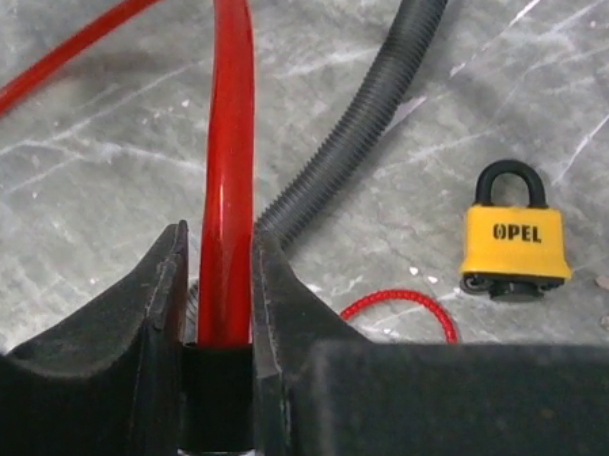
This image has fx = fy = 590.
open gripper how much for the yellow padlock (centimeters)? Answer in a sentence.
Answer: My estimate is 4.4 centimetres.
Please tell me how long the yellow padlock is. (in centimeters) Answer in a sentence.
Answer: I'd put the yellow padlock at 7.0 centimetres.
How far does the yellow padlock lie from the point of view of this shot (centimeters)? Tell me briefly.
Answer: Roughly 28.0 centimetres from the viewpoint.
